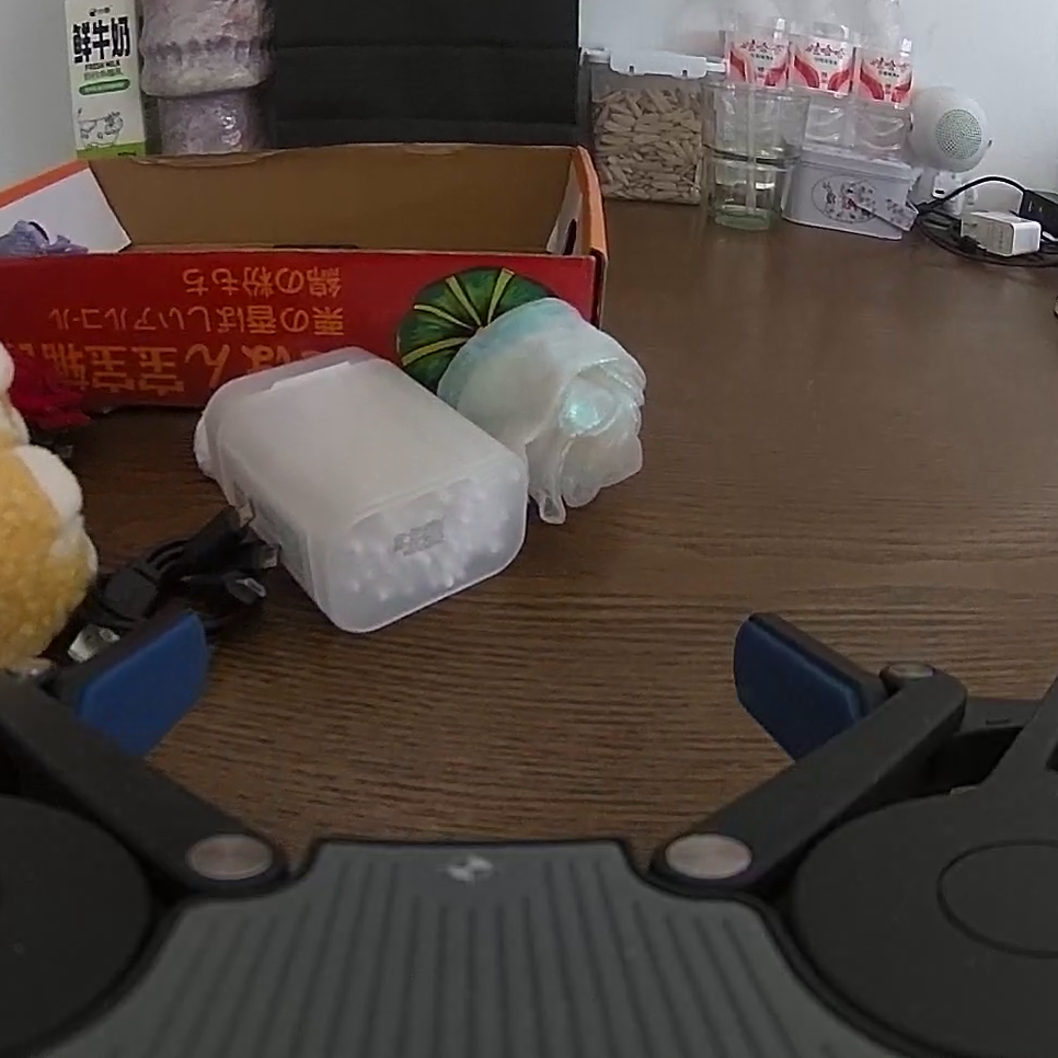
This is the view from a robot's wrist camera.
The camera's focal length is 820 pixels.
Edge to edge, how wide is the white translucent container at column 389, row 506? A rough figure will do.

About 6 centimeters

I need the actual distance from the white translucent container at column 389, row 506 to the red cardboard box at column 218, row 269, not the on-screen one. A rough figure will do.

About 13 centimeters

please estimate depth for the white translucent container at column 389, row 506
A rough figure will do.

About 20 centimeters

